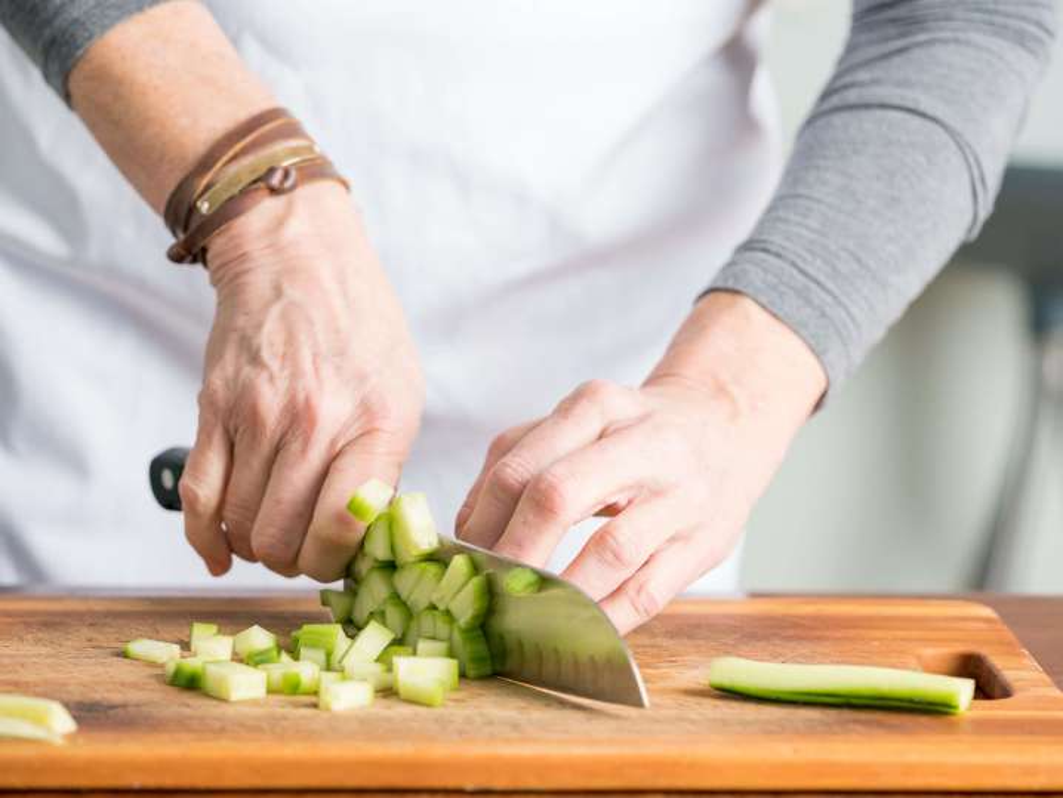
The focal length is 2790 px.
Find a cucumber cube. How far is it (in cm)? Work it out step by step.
Position in the image: (412, 529)
Edges: (409, 493), (415, 560)
Apparent size = sqrt((415 - 409)^2 + (560 - 493)^2) = 67 px
True size: about 3.0 cm
Distance from the camera = focal length * true size / apparent size = 2790 * 3.0 / 67 = 124.9 cm
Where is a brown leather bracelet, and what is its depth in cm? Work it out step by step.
Position in the image: (246, 203)
Edges: (166, 255), (326, 159)
Apparent size = sqrt((326 - 166)^2 + (255 - 159)^2) = 187 px
True size: about 8.7 cm
Distance from the camera = focal length * true size / apparent size = 2790 * 8.7 / 187 = 129.8 cm
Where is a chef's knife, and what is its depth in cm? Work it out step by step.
Position in the image: (517, 622)
Edges: (153, 462), (641, 675)
Apparent size = sqrt((641 - 153)^2 + (675 - 462)^2) = 532 px
True size: about 23.0 cm
Distance from the camera = focal length * true size / apparent size = 2790 * 23.0 / 532 = 120.6 cm
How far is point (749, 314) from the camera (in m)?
1.358
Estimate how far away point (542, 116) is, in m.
1.531
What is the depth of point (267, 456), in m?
1.273
